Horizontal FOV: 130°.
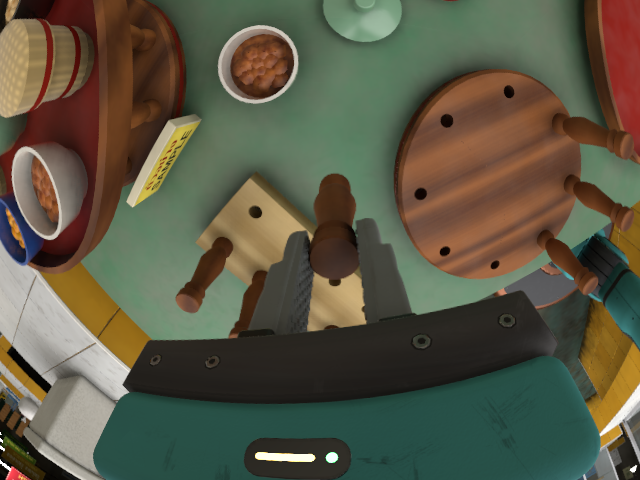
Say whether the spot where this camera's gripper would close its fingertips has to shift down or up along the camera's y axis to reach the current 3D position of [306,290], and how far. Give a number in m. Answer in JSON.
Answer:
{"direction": "down", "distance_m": 0.022}

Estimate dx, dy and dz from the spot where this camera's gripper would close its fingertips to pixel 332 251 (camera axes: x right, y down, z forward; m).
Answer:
(-0.002, 0.005, -0.018)

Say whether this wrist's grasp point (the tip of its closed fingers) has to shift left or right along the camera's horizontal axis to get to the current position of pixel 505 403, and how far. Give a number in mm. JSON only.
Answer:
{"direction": "right", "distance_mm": 24}

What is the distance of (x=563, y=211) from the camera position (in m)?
0.28

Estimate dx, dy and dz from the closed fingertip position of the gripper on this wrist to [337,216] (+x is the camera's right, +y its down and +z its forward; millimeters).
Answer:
(2, -14, 6)

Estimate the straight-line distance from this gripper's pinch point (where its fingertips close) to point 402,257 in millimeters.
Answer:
237

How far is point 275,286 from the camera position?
4.31 inches

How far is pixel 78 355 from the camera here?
509 mm

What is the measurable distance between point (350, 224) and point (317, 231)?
0.02 metres

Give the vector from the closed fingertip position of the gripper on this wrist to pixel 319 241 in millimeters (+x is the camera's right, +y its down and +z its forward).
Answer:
(-8, 0, -20)

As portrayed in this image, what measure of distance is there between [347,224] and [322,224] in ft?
0.04

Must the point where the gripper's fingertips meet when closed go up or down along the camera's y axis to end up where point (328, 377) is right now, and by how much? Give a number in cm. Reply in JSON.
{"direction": "down", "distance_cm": 2.8}

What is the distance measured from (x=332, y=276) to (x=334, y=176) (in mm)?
103

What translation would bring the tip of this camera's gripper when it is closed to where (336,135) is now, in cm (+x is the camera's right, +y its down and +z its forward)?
(1.0, -11.5, 14.2)

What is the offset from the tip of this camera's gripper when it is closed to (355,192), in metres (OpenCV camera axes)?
(0.034, -0.056, 0.173)

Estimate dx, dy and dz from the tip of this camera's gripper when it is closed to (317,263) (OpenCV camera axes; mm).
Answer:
(-9, 11, -14)

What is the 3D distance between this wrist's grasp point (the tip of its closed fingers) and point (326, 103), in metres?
0.19

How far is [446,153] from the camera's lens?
0.871 ft

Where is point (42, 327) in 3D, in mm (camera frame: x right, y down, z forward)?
(-764, 241, 481)

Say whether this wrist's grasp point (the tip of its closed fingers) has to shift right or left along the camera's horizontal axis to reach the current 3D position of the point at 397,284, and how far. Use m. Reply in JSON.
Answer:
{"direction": "right", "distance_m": 0.018}
